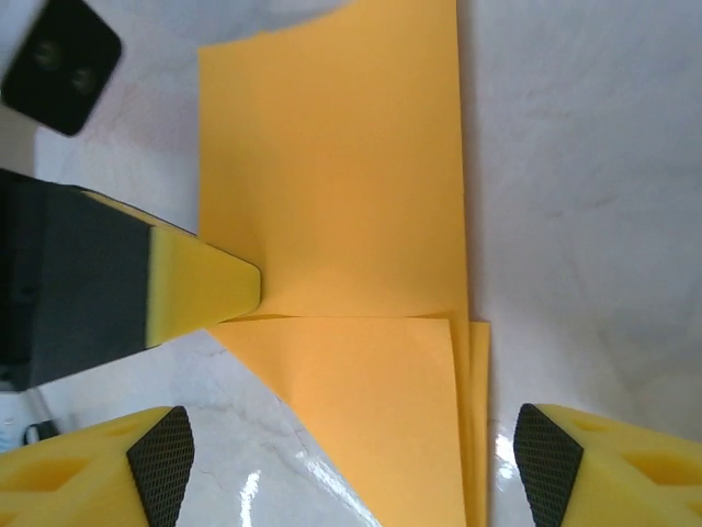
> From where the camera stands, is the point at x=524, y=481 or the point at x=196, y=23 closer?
point at x=524, y=481
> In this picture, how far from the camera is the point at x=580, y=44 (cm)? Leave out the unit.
10.1
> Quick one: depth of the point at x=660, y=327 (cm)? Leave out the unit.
9.2
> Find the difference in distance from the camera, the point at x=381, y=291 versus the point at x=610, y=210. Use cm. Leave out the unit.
3.9
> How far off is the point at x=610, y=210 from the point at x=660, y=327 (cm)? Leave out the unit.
2.8
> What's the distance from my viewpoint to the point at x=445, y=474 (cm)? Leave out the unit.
12.6
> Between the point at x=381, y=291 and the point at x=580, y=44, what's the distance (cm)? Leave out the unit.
8.3
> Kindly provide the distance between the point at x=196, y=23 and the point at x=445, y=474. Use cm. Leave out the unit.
23.7
